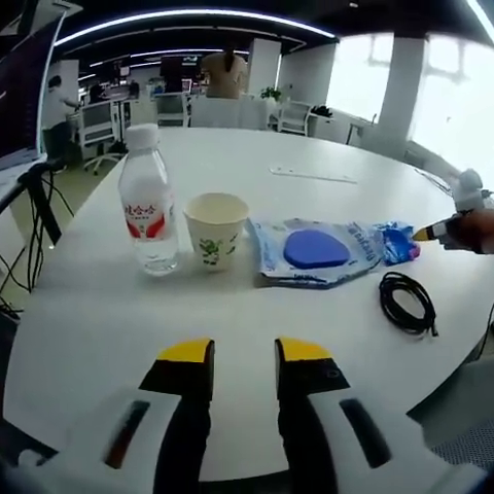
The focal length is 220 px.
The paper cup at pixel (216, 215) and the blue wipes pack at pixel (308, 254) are 14.0 centimeters apart.
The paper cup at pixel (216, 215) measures 6.3 centimeters across.
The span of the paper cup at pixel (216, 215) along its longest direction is 9.0 centimeters.
